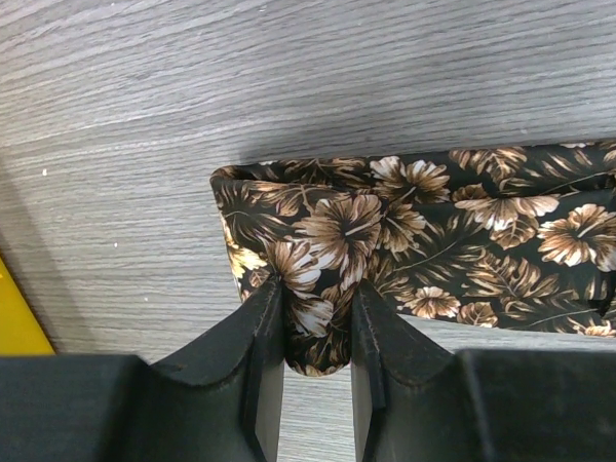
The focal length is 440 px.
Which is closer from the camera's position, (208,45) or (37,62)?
(208,45)

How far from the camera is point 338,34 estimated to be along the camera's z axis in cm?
13.5

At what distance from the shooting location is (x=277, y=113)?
153 millimetres

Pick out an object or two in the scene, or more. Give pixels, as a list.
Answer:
- leaf-print tie (504, 232)

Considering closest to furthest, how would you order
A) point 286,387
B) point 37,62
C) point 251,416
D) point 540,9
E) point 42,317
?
point 251,416, point 540,9, point 37,62, point 286,387, point 42,317

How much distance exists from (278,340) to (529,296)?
81 mm

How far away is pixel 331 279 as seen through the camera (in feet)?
0.394

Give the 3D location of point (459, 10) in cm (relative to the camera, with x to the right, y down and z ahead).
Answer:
(4.2, -6.1, 12.1)

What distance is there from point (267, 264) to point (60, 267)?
154mm

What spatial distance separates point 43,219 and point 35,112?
0.054m

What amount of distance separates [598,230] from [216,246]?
0.452 ft

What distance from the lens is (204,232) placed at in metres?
0.187

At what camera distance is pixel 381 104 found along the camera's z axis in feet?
0.457

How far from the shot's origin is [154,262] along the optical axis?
205 mm

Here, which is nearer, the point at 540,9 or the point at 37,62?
the point at 540,9

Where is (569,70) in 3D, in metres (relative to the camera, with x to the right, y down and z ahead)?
(0.071, -0.044, 0.117)

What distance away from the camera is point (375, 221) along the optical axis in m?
0.123

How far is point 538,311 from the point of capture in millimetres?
140
